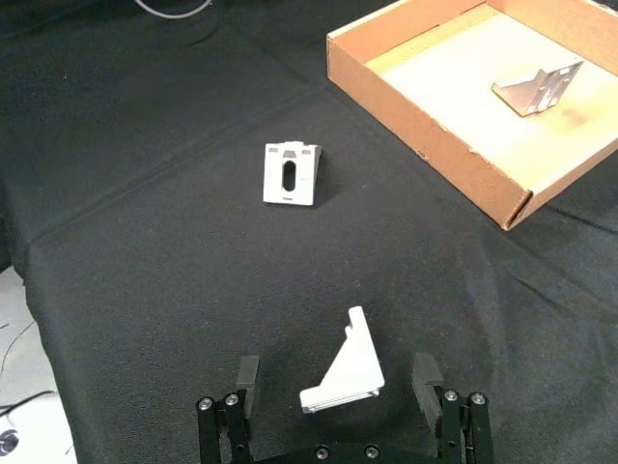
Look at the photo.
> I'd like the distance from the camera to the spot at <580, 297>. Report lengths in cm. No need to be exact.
about 23 cm
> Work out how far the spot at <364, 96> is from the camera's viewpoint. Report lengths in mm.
about 306 mm
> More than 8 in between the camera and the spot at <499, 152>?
yes
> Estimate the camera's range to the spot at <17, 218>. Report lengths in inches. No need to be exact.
about 11 in
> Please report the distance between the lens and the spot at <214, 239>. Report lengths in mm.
about 258 mm
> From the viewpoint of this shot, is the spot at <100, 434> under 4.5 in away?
no
